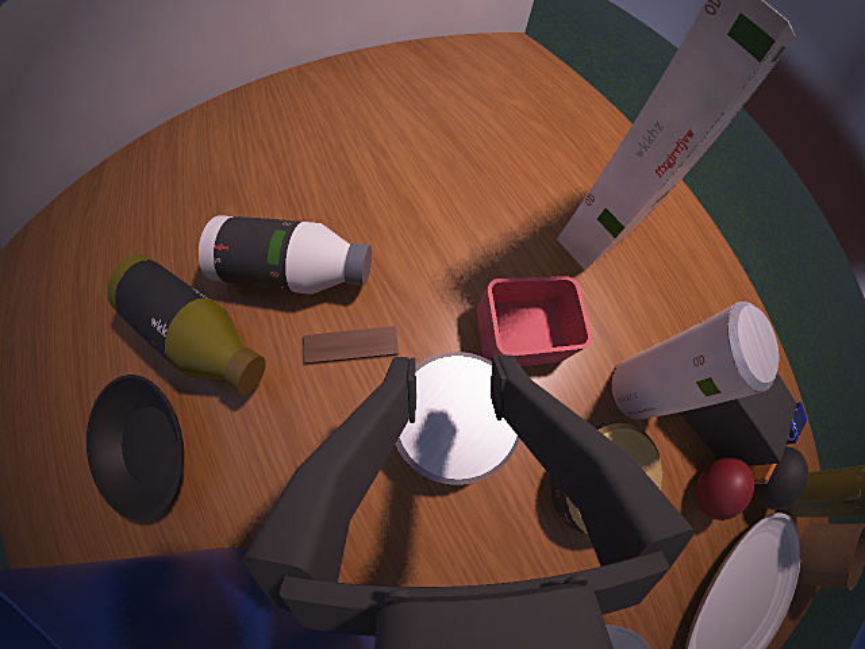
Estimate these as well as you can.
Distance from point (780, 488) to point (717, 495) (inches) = 4
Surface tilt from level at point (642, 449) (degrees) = 0
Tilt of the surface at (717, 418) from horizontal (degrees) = 90
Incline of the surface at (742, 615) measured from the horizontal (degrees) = 0
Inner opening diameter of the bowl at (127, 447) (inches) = 4
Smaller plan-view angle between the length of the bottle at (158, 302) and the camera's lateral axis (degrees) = 26
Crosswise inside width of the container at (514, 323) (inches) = 2
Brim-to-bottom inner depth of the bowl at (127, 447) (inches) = 1
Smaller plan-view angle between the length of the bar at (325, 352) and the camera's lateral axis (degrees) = 8
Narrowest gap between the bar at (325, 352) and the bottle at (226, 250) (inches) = 1
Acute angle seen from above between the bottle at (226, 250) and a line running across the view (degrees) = 8
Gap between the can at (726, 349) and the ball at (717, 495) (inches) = 3
